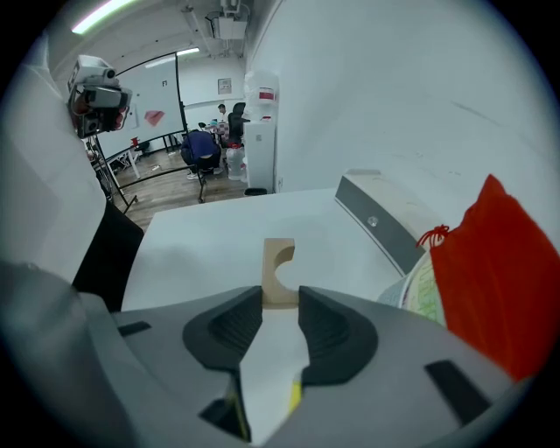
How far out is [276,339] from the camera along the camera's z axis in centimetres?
11.6

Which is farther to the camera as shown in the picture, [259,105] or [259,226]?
[259,105]

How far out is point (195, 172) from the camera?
6.034ft

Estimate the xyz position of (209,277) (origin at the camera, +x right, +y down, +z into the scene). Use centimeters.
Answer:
(-9.8, 7.6, 16.3)

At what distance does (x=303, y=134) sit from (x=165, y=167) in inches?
125.10

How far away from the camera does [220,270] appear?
17.2 centimetres

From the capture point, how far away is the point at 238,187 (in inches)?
67.31

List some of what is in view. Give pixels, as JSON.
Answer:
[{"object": "half-round notch", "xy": [277, 272]}]

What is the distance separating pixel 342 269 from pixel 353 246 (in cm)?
5.6

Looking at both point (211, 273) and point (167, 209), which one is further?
point (167, 209)

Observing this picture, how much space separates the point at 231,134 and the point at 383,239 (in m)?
2.23

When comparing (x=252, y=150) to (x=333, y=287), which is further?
(x=252, y=150)

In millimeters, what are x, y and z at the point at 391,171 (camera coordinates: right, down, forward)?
(282, -129, 264)

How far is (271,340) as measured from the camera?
0.12m

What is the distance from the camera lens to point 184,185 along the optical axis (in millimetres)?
1720

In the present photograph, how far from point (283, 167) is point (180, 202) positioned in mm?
1352

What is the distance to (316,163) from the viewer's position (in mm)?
595

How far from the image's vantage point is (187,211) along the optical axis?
0.25 metres
